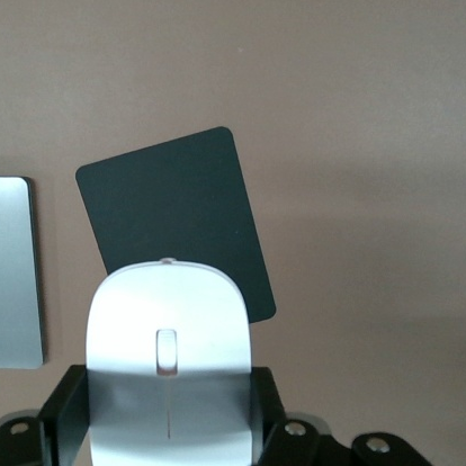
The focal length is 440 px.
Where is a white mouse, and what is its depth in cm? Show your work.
Position in the image: (168, 332)
Edge pixels: (89, 381), (249, 379)
Size in pixels = sqrt((249 - 89)^2 + (381 - 379)^2) = 160 px
Physical size: about 5.4 cm
Distance from the camera = focal length * physical size / size in pixels = 440 * 5.4 / 160 = 14.8 cm
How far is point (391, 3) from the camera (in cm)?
40.3
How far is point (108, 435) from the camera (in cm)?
15.0
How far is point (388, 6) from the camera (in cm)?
40.4
